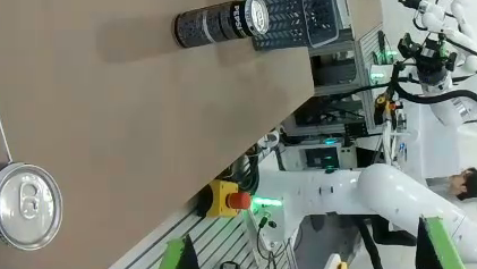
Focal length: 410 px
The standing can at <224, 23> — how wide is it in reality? 2.1 in.
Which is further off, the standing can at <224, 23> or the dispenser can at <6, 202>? The standing can.
